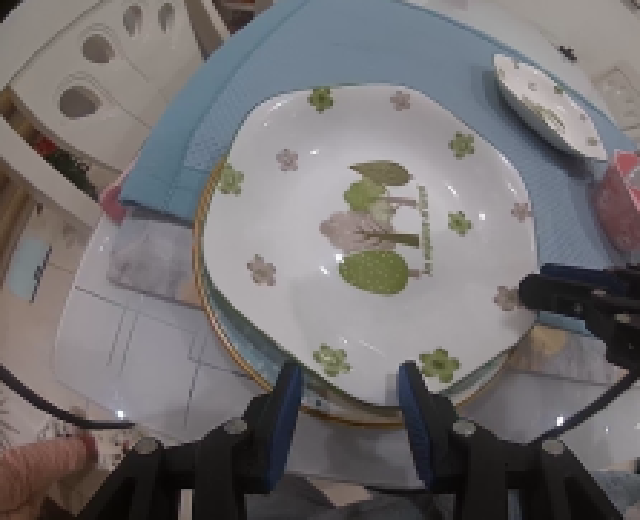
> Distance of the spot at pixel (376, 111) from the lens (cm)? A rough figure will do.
18 centimetres
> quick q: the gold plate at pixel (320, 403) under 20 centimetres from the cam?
Yes
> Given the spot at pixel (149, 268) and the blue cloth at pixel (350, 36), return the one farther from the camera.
The blue cloth at pixel (350, 36)
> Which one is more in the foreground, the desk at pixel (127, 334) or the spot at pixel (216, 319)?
The spot at pixel (216, 319)
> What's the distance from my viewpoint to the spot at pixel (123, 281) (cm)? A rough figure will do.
16 centimetres
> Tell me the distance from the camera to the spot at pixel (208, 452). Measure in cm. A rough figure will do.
6 centimetres
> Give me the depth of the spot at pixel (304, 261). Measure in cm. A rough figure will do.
16 centimetres
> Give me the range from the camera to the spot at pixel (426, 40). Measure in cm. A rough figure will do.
30 centimetres
